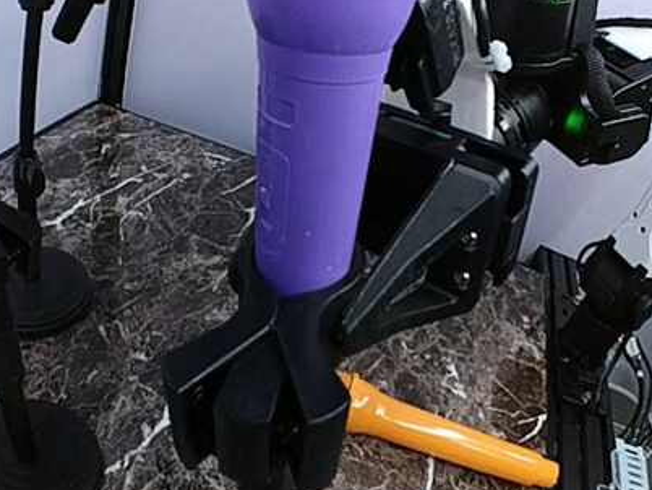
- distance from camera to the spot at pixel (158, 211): 61.8cm
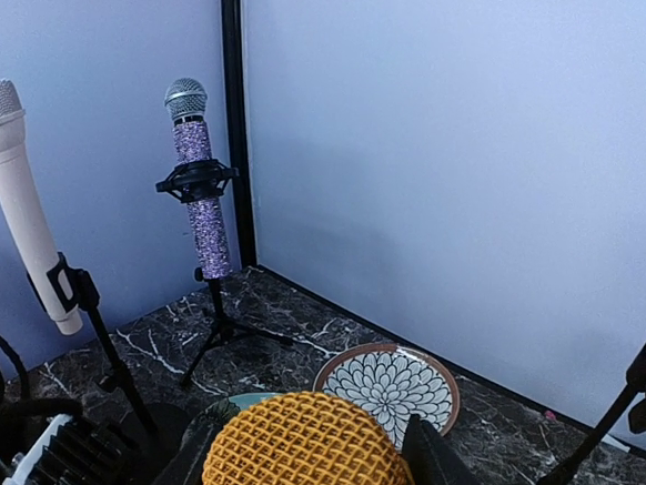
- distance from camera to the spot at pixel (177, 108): 39.0cm
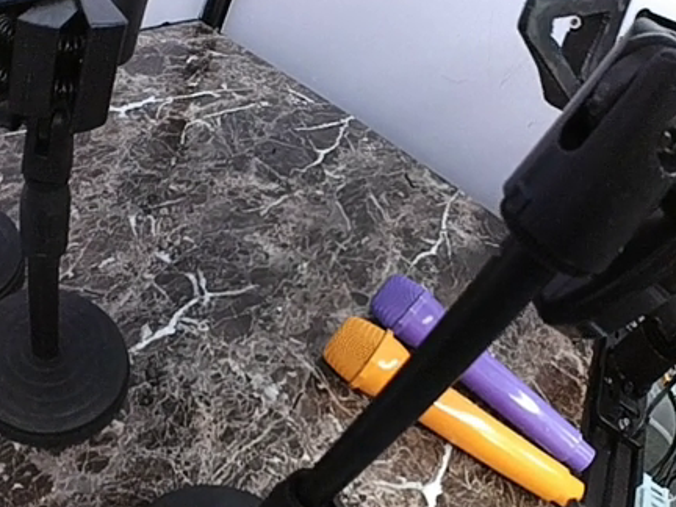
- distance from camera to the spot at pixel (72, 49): 14.8cm
